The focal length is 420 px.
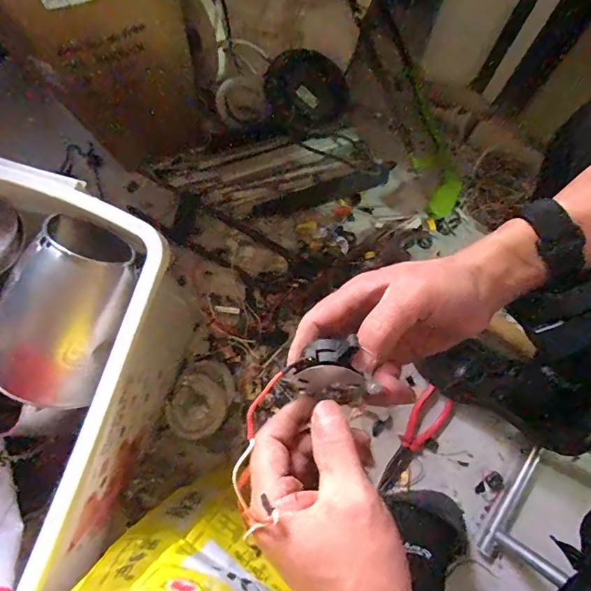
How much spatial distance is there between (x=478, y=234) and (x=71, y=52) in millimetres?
784

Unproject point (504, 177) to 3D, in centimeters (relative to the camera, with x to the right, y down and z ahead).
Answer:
(38.0, -21.4, 76.7)

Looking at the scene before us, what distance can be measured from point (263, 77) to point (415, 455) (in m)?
0.679

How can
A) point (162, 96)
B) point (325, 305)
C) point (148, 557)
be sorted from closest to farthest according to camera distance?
point (325, 305) → point (148, 557) → point (162, 96)

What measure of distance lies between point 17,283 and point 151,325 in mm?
278

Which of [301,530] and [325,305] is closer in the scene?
[301,530]

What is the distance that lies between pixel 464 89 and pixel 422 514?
2.291 feet

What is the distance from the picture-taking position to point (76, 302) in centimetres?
43.1

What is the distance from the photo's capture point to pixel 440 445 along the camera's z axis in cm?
69.4

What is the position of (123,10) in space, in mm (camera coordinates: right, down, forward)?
(-285, -472, 702)

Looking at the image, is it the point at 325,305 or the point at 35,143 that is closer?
the point at 325,305

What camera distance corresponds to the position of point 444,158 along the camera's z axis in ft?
2.535

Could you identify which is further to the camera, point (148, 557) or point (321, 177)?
point (321, 177)

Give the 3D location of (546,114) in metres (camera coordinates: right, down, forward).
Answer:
(0.384, -0.276, 0.647)

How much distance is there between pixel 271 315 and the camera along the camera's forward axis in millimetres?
753

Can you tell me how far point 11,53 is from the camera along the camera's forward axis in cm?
70.4

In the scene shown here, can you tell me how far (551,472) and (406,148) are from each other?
601 mm

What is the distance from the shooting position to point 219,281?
75.2 centimetres

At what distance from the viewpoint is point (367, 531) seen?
0.209 m

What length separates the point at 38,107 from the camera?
0.750m

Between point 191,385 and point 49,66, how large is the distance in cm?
60.2

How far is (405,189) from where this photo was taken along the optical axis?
785 mm

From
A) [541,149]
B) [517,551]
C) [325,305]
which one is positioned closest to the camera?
[325,305]
